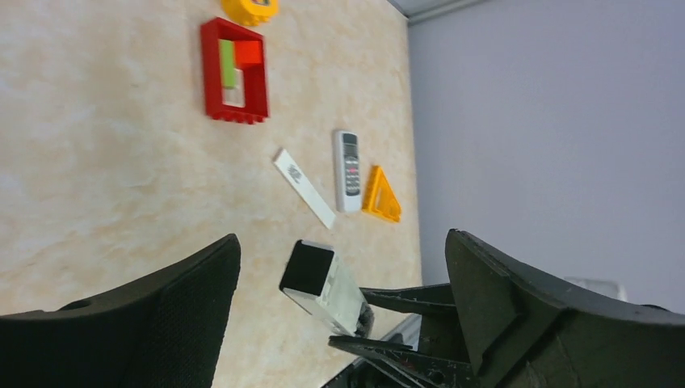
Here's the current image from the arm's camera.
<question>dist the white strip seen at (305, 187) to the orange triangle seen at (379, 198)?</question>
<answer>8.4 in.</answer>
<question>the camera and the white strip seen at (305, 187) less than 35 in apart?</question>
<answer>Yes.</answer>
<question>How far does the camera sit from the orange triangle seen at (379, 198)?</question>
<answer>26.8 in.</answer>
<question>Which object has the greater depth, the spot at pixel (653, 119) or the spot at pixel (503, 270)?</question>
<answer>The spot at pixel (653, 119).</answer>
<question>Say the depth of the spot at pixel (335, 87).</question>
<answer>22.9 in.</answer>
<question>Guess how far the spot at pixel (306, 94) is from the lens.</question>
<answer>20.4 in.</answer>
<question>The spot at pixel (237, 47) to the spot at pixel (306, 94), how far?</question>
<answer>5.6 in.</answer>
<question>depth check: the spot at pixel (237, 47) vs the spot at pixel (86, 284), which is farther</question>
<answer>The spot at pixel (237, 47).</answer>
